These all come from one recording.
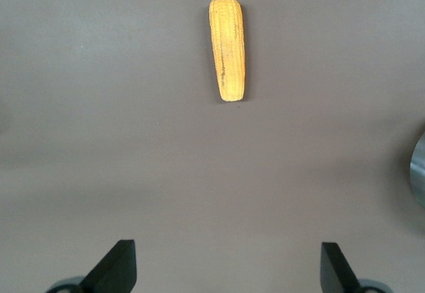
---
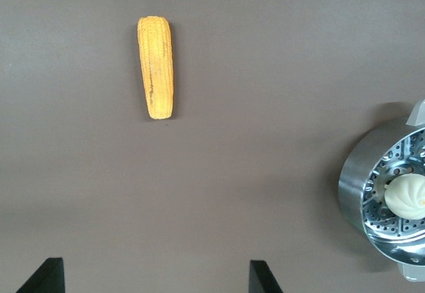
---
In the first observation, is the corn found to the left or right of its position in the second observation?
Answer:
Right.
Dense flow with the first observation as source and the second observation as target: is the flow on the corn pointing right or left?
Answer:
Left.
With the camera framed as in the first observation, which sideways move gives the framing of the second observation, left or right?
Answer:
Right.
